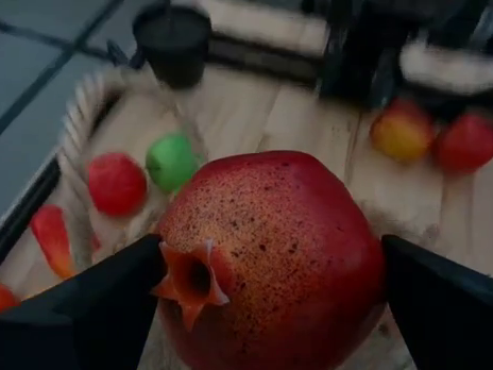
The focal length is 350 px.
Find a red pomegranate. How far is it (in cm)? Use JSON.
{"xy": [269, 290], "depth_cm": 8.1}
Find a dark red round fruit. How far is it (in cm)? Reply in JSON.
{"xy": [118, 184], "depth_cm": 42.8}
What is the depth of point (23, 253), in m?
0.43
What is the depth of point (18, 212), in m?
0.45
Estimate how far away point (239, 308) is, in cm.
8.2
